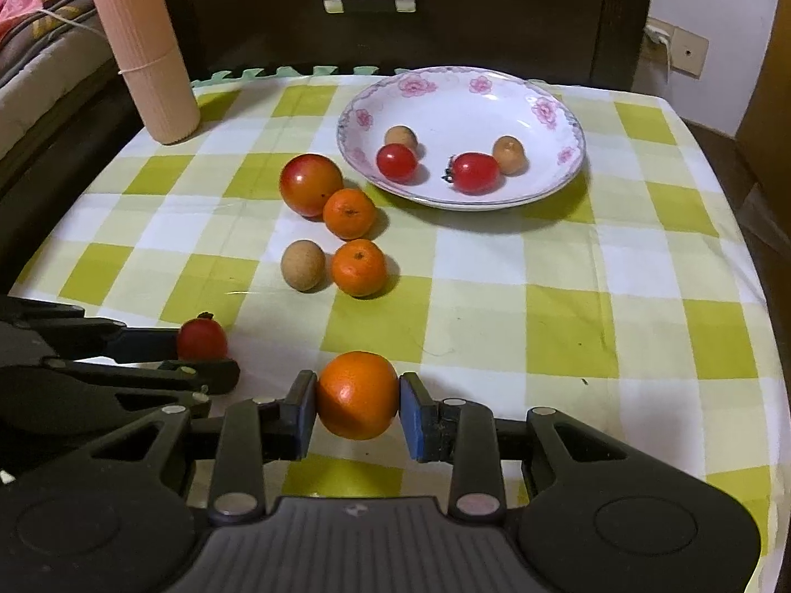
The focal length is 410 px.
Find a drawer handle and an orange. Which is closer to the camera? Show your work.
Drawer handle: pixel (338, 2), depth ≈ 33.6 cm
Orange: pixel (357, 390), depth ≈ 13.2 cm
Depths: 13.2 < 33.6
Answer: orange
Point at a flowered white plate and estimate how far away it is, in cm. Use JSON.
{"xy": [458, 109], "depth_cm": 32.6}
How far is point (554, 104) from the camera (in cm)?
28.3
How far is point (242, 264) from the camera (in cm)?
26.9
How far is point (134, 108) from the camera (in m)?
0.428
